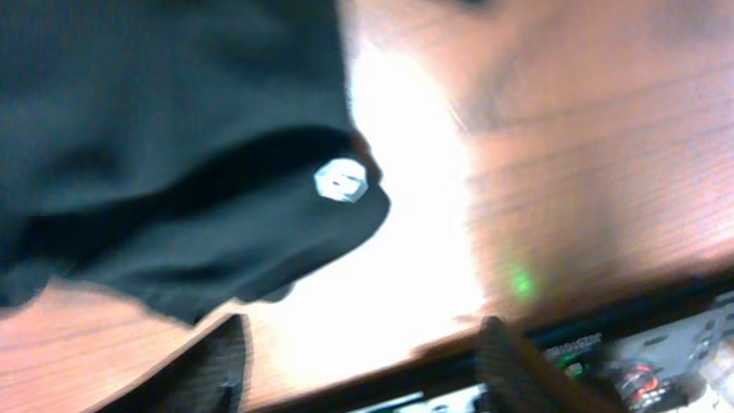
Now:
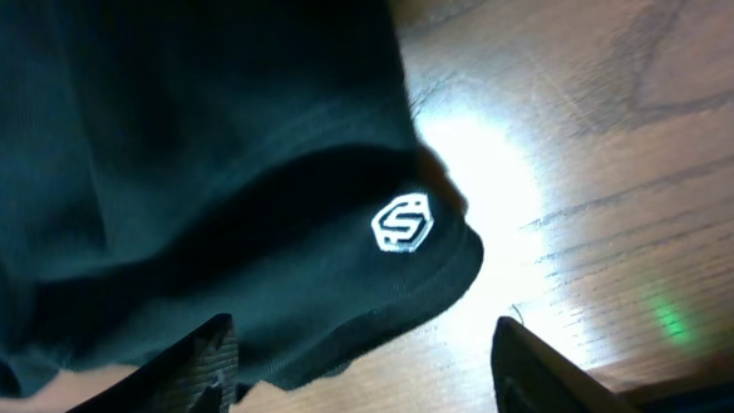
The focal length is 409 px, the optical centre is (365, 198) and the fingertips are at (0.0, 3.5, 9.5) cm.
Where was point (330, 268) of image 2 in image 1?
[290, 206]
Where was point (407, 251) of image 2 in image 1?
[348, 202]
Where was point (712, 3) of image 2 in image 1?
[532, 60]
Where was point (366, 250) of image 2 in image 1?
[313, 196]
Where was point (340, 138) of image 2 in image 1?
[302, 118]
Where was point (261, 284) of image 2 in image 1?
[239, 215]
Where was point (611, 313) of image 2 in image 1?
[477, 264]
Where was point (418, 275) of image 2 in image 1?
[350, 219]
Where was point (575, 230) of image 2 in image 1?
[454, 198]
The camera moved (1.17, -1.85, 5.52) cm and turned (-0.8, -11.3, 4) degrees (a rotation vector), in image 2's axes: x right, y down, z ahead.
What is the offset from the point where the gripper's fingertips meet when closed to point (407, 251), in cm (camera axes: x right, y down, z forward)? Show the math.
Same point in image 1: (348, 202)
Lens distortion: small
With the camera's turn undone = (348, 202) rotated by (0.8, 11.3, -4) degrees = (429, 195)
Parallax in y = 195 - 251 = -56 px
Pixels from centre = 195 - 198 = -3 px
Depth = (focal length · move down - pixels from centre · move ahead) / parallax = (409 · (-1.85) - (-3) · 5.52) / (-56) = (-756.65 - (-16.56)) / (-56) = -740.09 / (-56) = 13.2 cm
Right of the camera = (x - centre x) · depth / focal length = (407 - 365) · 13.2 / 409 = 1.4 cm
Down from the camera = (y - centre y) · depth / focal length = (251 - 198) · 13.2 / 409 = 1.7 cm
From the fingertips = (right, down, depth) - fingertips = (1.4, 1.7, 13.2) - (0.0, 3.5, 9.5) = (1.4, -1.8, 3.7) cm
Between the fingers? no
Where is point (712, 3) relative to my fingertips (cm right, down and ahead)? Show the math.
Same point in image 1: (532, 60)
Lens distortion: small
With the camera's turn undone = (532, 60) rotated by (0.8, 11.3, -4) degrees = (625, 23)
Parallax in x = 625 - 712 = -87 px
Pixels from centre = 625 - 365 = 260 px
Depth = (focal length · move right - pixels from centre · move ahead) / parallax = (409 · 1.17 - 260 · 5.52) / (-87) = (478.53 - 1435.2) / (-87) = -956.67 / (-87) = 11.0 cm
Right of the camera ≈ 9.5 cm
Down from the camera ≈ -5.3 cm
From the fingertips = (right, down, depth) - fingertips = (9.5, -5.3, 11.0) - (0.0, 3.5, 9.5) = (9.5, -8.8, 1.5) cm
Between the fingers? no
